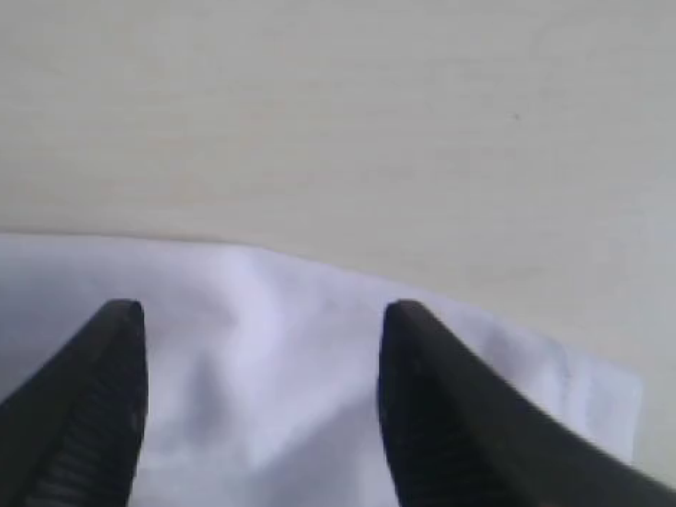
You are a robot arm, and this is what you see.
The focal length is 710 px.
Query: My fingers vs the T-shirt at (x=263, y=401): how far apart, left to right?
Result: Right by 2 mm
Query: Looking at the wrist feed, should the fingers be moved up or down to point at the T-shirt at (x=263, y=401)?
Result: Down
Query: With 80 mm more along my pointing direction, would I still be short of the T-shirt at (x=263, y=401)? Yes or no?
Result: No
